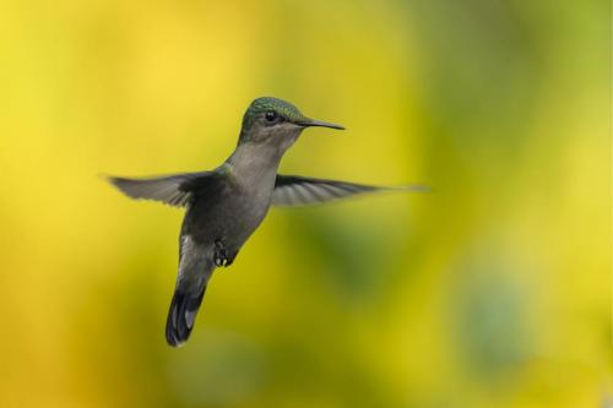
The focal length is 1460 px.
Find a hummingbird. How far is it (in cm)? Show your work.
Location: (233, 200)
Endpoints: (167, 340), (312, 119)
Apparent size = sqrt((312 - 167)**2 + (340 - 119)**2) = 264 px
Actual size ~ 6.9 cm
Depth = focal length * actual size / apparent size = 1460 * 6.9 / 264 = 38.2 cm
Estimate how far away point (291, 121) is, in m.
0.360
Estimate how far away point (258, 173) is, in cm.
37.6
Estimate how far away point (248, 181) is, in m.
0.379
